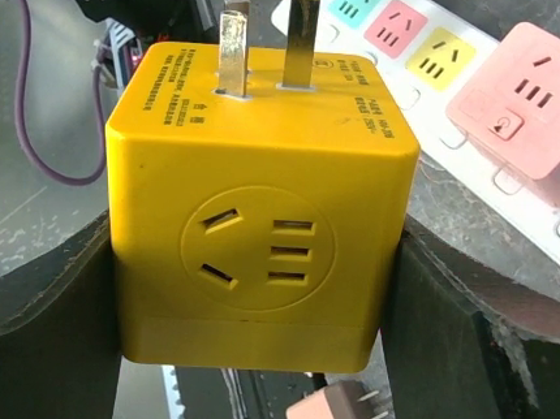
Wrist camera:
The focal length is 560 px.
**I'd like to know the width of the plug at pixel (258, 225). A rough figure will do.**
2 inches.

